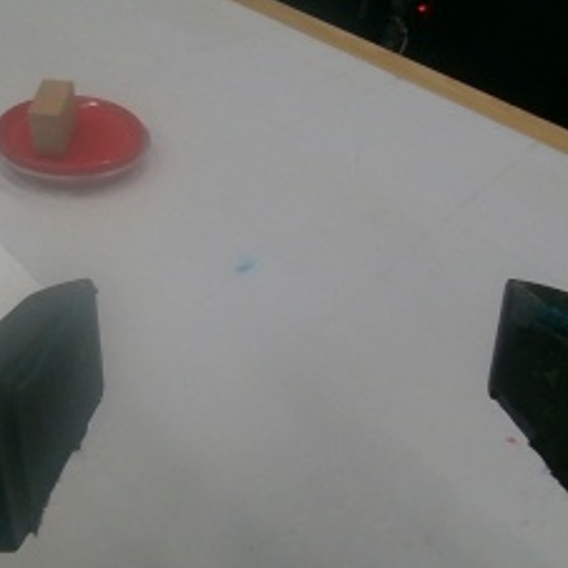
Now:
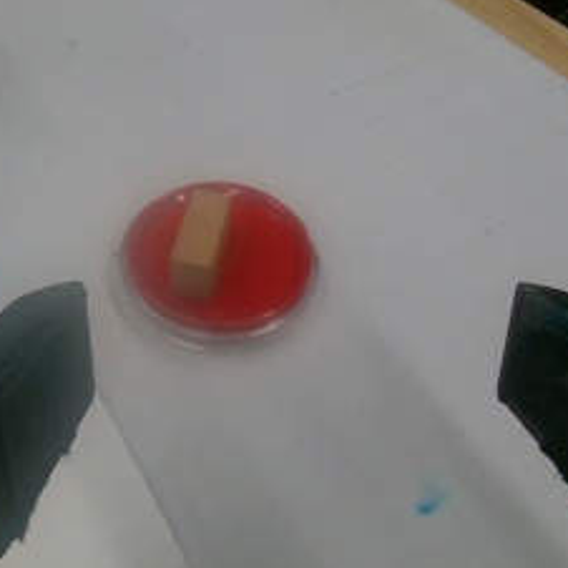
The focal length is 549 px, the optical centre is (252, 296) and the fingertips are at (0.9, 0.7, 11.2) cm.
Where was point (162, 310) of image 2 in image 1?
[26, 164]
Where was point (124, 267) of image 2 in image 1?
out of view
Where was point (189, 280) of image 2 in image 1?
[45, 133]
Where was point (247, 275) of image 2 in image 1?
[93, 143]
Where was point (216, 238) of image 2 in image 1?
[62, 99]
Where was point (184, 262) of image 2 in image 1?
[39, 114]
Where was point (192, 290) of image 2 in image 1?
[49, 147]
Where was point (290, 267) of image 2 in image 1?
[127, 136]
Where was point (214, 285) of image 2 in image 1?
[67, 143]
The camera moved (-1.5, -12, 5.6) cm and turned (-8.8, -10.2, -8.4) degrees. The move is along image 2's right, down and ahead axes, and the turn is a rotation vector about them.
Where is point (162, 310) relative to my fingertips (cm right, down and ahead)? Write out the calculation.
In image 1: (26, 164)
Lens distortion: small
Corrected for the turn = (26, 164) rotated by (8.8, 10.2, 8.4) degrees = (152, 55)
Parallax in y = 55 − 310 = -255 px
Pixels from centre = 55 − 296 = -241 px
Depth = (focal length × move down − pixels from centre × move ahead) ÷ parallax = (549 × (-12) − (-241) × 5.6) ÷ (-255) = (-6588 − (-1349.6)) ÷ (-255) = -5238.4 ÷ (-255) = 20.5 cm
Right of the camera = (x − centre x) × depth ÷ focal length = (162 − 252) × 20.5 ÷ 549 = -3.4 cm
Down from the camera = (y − centre y) × depth ÷ focal length = (310 − 296) × 20.5 ÷ 549 = 0.5 cm
From the fingertips = (right, down, depth) − fingertips = (-3.4, 0.5, 20.5) − (0.9, 0.7, 11.2) = (-4.3, -0.2, 9.3) cm
Between the fingers? no
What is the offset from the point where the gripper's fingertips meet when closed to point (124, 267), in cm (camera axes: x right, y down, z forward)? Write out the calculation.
In image 1: out of view, so can't triangulate
Depth ≈ 21.6 cm
Right of the camera = (x − centre x) × depth ÷ focal length = (124 − 252) × 21.6 ÷ 549 = -5.0 cm
Down from the camera = (y − centre y) × depth ÷ focal length = (267 − 296) × 21.6 ÷ 549 = -1.1 cm
From the fingertips = (right, down, depth) − fingertips = (-5.0, -1.1, 21.6) − (0.9, 0.7, 11.2) = (-5.9, -1.8, 10.4) cm
Between the fingers? no
